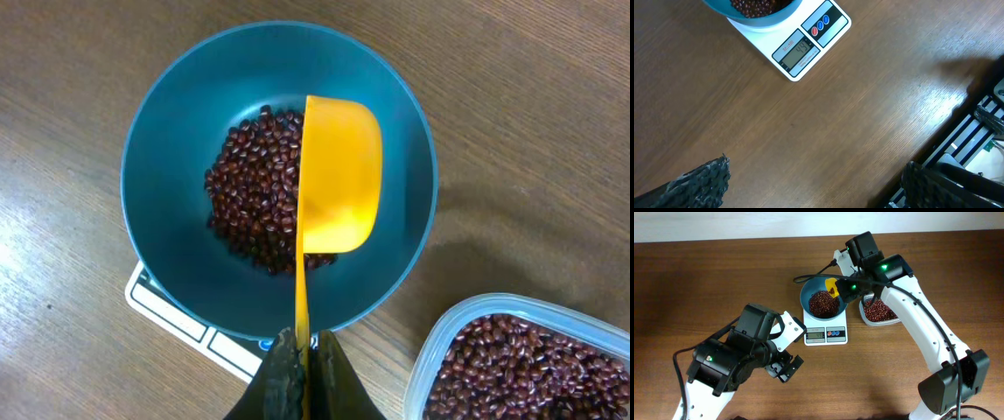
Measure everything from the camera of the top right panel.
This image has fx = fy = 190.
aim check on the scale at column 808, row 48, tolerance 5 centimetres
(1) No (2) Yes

2

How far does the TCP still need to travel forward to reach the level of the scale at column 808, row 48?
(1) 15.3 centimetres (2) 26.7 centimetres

2

